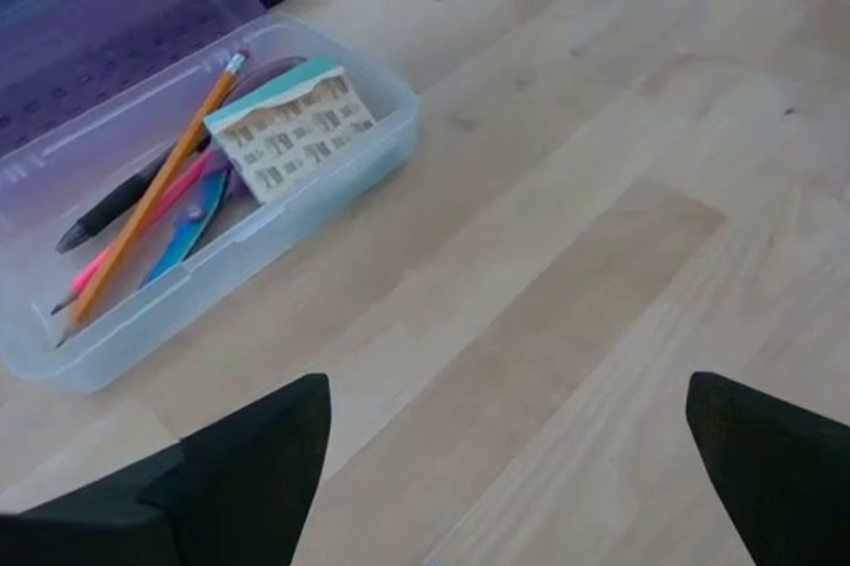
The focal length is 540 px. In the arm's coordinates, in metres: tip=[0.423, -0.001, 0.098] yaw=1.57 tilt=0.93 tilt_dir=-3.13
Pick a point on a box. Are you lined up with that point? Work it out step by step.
Box: pixel (4, 207)
Going straight down, the gripper lands at: (497, 516)
Error right in the image ≈ -0.241 m
Error up in the image ≈ 0.142 m
Image right, in the arm's axes = (cos(yaw), sin(yaw)) = (cos(1.57), sin(1.57)) = (0.001, 1.000)
Image up, in the arm's axes = (-sin(yaw), cos(yaw)) = (-1.000, 0.001)
Move = error right * image right + error up * image up = -0.241 * (0.001, 1.000) + 0.142 * (-1.000, 0.001) = (-0.142, -0.241) m
New position = tip + move = (0.423, -0.001) + (-0.142, -0.241) = (0.281, -0.242) m
Distance to move = sqrt((-0.142)^2 + (-0.241)^2) = 0.280 m
Lined up (within 0.02 m)? 0.280 >= 0.02, so no
